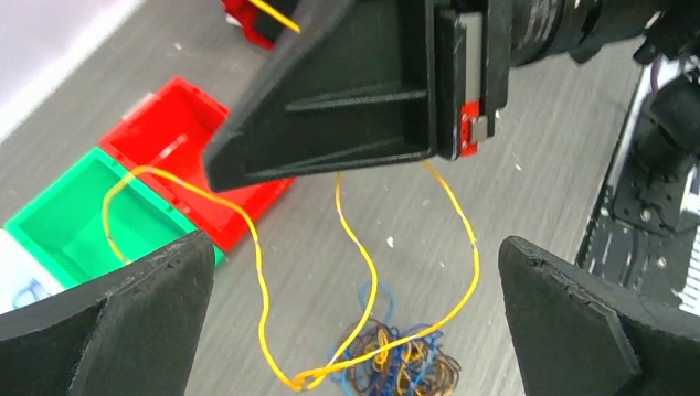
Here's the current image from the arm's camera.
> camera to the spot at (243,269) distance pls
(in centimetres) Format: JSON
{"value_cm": 54.0}
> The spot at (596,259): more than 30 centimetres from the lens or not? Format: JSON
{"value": true}
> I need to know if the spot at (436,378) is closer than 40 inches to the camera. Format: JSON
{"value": true}
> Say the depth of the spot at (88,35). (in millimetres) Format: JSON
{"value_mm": 692}
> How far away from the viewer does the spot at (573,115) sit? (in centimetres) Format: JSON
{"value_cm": 61.0}
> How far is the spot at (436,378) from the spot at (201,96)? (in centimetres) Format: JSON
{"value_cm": 39.3}
